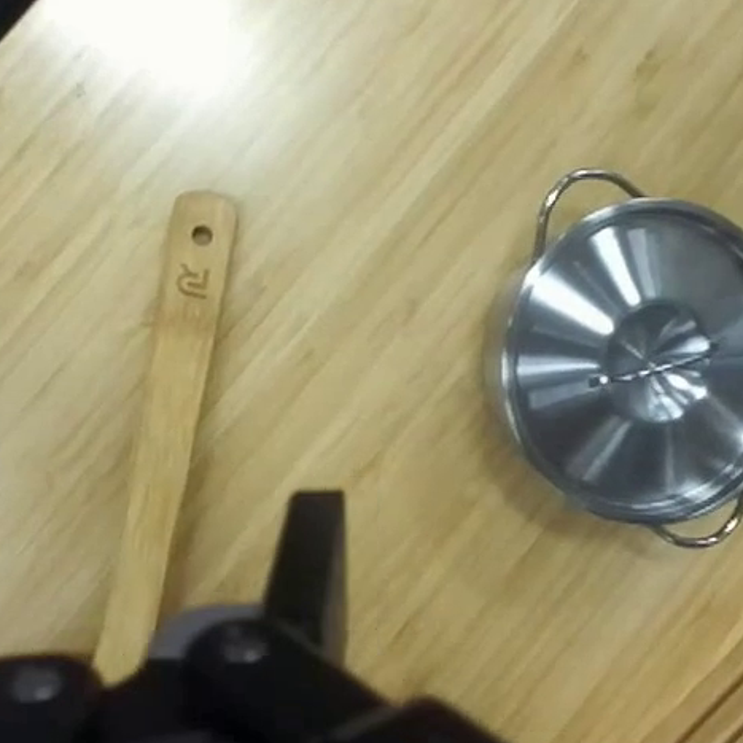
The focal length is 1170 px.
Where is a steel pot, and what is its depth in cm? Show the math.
Position in the image: (648, 353)
Opposite edges: (589, 512), (708, 210)
Apparent size = sqrt((708 - 589)**2 + (512 - 210)**2) = 325 px
Actual size ~ 12.0 cm
Depth = focal length * actual size / apparent size = 1170 * 12.0 / 325 = 43.2 cm
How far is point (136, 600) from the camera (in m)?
0.424
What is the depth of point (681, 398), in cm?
43.4
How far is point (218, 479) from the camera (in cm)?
45.2
